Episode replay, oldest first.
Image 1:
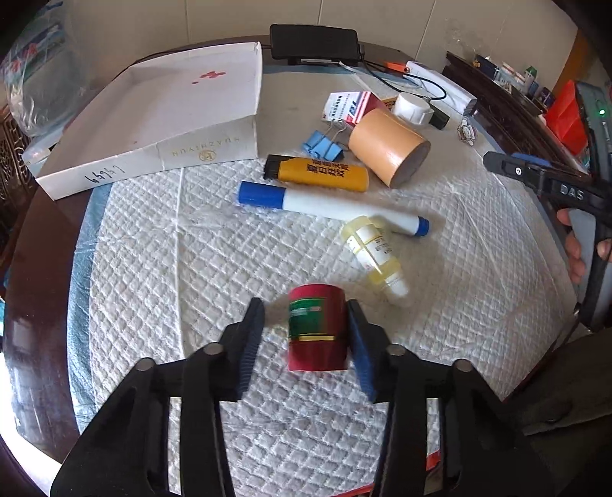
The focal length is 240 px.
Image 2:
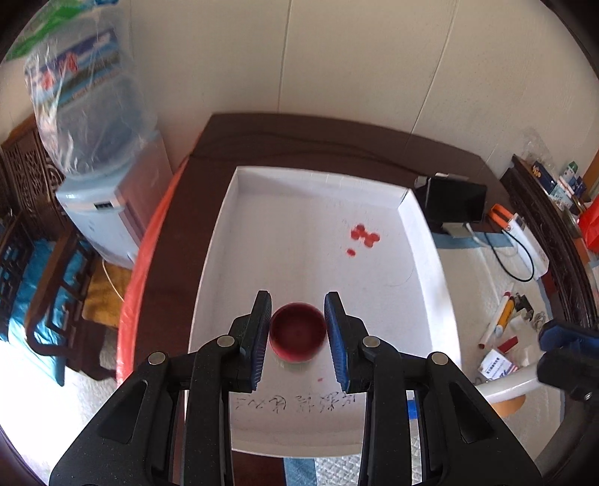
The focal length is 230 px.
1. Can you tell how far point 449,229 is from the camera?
30.6 cm.
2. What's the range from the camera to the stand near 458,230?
30.8 cm.
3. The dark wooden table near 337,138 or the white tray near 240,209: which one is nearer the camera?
The white tray.
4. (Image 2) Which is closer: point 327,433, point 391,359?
Point 391,359.
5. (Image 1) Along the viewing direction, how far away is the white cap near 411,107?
14.9 cm.
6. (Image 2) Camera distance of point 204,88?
43.9 cm.
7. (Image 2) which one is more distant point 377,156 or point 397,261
Point 377,156.
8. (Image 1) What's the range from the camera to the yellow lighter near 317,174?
14.7 cm.
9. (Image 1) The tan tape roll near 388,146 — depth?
13.6 cm.
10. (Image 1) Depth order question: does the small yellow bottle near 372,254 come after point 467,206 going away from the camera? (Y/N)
N.
